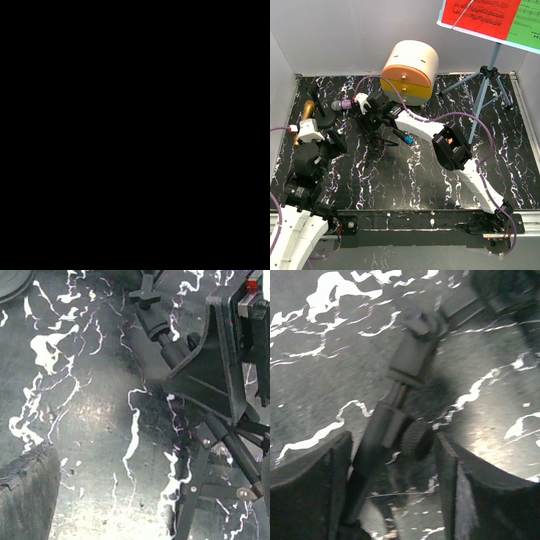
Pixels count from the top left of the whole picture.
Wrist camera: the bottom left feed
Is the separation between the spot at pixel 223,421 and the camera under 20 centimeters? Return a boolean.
false

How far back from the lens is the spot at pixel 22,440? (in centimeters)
about 35.9 centimeters

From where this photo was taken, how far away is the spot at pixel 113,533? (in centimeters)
about 34.7 centimeters

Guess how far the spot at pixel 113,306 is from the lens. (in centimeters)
about 43.5 centimeters

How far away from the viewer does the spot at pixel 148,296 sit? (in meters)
about 0.376 meters

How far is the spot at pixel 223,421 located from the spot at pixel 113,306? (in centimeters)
about 16.6 centimeters

